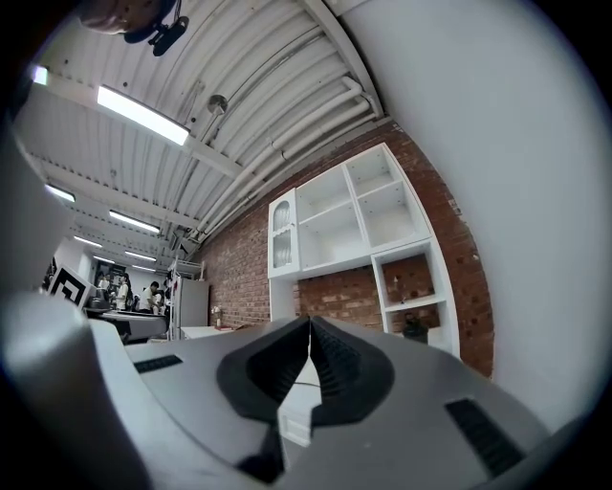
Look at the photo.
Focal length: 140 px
Distance of the spot at <327, 295> from the lens?
1. 18 cm
2. 102 cm
3. 32 cm
4. 57 cm

2.

Camera-to-spot at <399, 315> range?
1. 21 cm
2. 39 cm
3. 132 cm
4. 71 cm

4.

I need to know: is the spot at <356, 243> nearer the camera than the spot at <229, 144> is?
1. No
2. Yes

2.

The spot at <231, 323>: more than 100 cm from the lens or not?
1. No
2. Yes

2.

